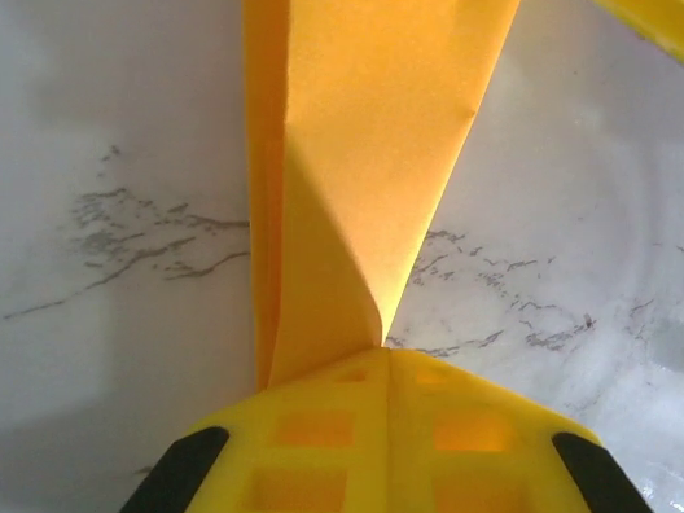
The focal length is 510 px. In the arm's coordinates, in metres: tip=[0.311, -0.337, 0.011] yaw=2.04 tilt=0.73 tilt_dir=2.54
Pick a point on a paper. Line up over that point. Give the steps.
Paper: pixel (378, 11)
Going straight down, the gripper lands at: (388, 376)
Error right in the image: about -0.005 m
Error up in the image: about 0.064 m
Image right, in the arm's axes = (cos(yaw), sin(yaw)) = (cos(2.04), sin(2.04)) = (-0.452, 0.892)
Image up, in the arm's axes = (-sin(yaw), cos(yaw)) = (-0.892, -0.452)
Move = error right * image right + error up * image up = -0.005 * (-0.452, 0.892) + 0.064 * (-0.892, -0.452) = (-0.055, -0.033) m
Goal = tip + move = (0.311, -0.337) + (-0.055, -0.033) = (0.256, -0.370) m
Distance to move = sqrt((-0.055)^2 + (-0.033)^2) = 0.064 m
Lined up before moving (within 0.02 m)? 0.064 >= 0.02, so no
